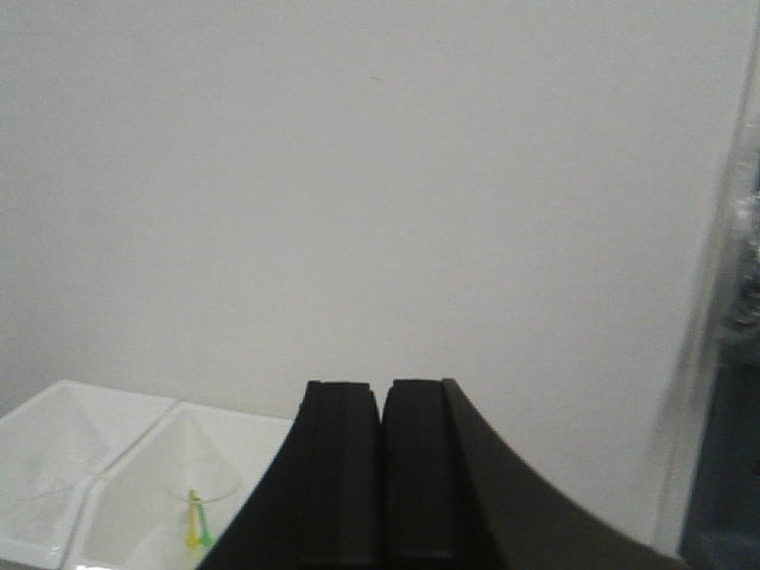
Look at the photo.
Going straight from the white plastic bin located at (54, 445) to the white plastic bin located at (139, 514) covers 17 centimeters.
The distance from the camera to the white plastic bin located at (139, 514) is 62 centimeters.
